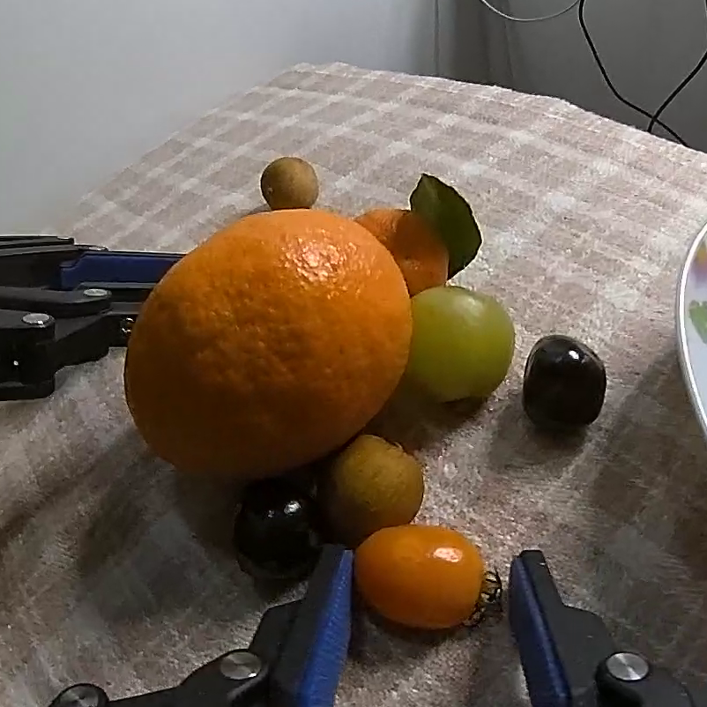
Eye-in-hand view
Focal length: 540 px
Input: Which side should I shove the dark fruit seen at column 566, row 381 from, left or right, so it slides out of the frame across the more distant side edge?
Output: right
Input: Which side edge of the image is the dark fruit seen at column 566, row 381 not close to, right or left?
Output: left
